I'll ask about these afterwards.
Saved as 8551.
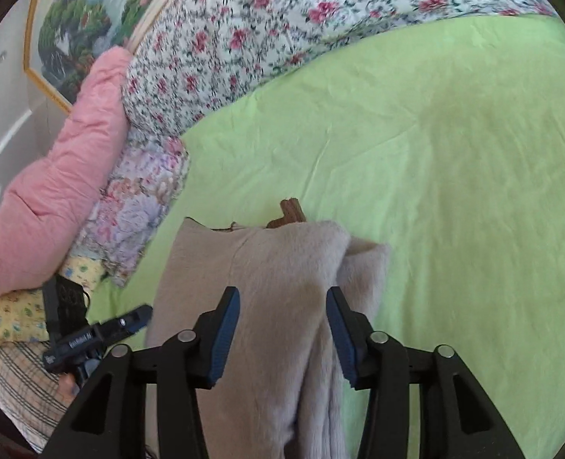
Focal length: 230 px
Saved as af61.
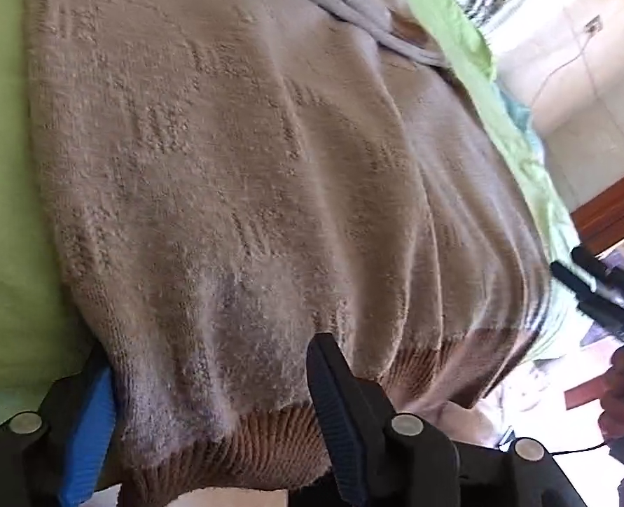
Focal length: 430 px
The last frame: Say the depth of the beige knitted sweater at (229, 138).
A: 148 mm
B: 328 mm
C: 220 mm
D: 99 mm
A: 148 mm
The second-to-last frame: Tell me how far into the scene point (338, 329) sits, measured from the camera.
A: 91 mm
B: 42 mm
A: 91 mm
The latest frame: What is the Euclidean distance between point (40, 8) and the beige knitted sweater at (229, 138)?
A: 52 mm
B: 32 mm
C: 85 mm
C: 85 mm
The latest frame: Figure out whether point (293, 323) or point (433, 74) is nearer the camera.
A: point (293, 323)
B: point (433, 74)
A: point (293, 323)
